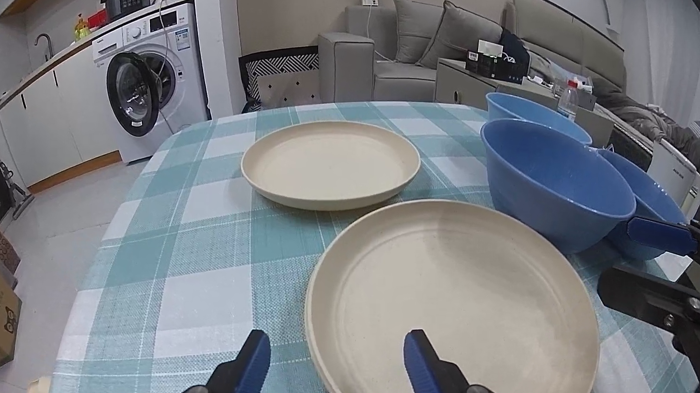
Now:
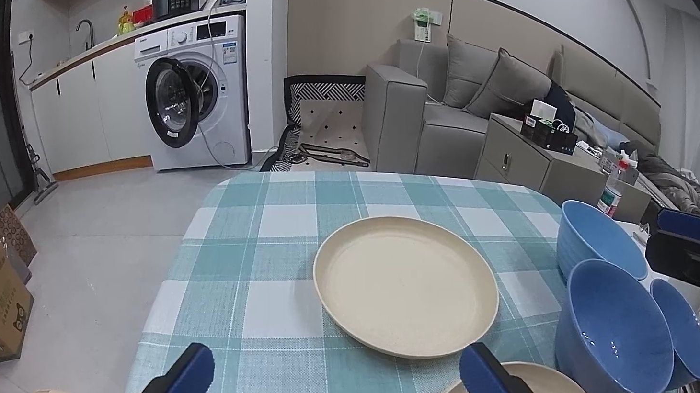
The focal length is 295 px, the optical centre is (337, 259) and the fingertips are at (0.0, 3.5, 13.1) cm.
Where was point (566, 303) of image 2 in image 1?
[488, 151]
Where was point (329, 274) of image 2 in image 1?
[259, 165]
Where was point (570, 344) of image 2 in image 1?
[502, 184]
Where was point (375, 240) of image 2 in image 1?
[305, 141]
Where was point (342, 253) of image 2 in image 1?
[272, 151]
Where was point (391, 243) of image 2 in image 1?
[319, 142]
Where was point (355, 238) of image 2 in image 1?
[285, 141]
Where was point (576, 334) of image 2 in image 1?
[504, 167]
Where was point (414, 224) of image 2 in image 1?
[339, 125]
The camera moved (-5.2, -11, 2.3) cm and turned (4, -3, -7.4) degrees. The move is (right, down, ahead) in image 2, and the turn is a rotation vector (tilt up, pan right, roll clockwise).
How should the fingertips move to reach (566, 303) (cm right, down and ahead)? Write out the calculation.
In image 1: (488, 151)
Lens distortion: too large to triangulate
Depth ≈ 20.2 cm
Right of the camera ≈ 20.5 cm
Down from the camera ≈ 4.0 cm
From the fingertips = (right, down, depth) − fingertips = (20.5, 4.0, 20.2) − (0.0, 3.5, 13.1) = (20.5, 0.5, 7.1) cm
Would the fingertips close on that exact spot? no
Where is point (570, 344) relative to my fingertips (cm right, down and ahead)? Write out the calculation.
In image 1: (502, 184)
Lens distortion: too large to triangulate
Depth ≈ 18.6 cm
Right of the camera ≈ 20.2 cm
Down from the camera ≈ 7.4 cm
From the fingertips = (right, down, depth) − fingertips = (20.2, 7.4, 18.6) − (0.0, 3.5, 13.1) = (20.2, 3.9, 5.5) cm
Would the fingertips close on that exact spot? no
